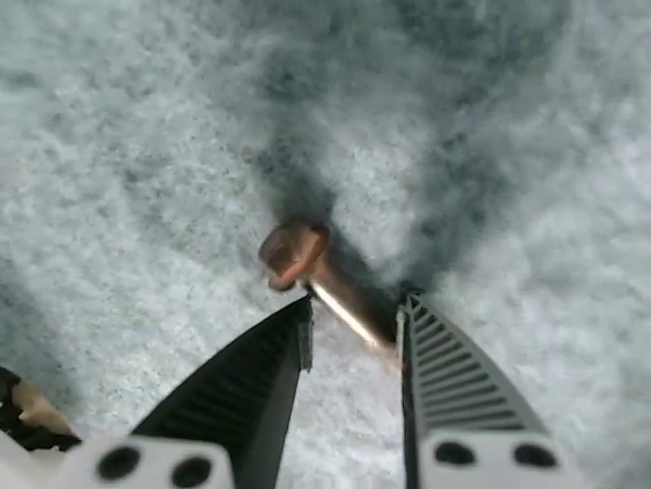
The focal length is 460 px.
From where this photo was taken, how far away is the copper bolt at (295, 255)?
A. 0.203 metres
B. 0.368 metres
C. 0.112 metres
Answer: C
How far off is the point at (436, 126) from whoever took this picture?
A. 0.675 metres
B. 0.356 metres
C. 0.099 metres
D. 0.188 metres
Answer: C
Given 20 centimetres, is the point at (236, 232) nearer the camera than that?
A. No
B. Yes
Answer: B
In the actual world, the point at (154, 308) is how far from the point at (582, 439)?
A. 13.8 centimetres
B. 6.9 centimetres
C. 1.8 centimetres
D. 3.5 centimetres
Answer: A
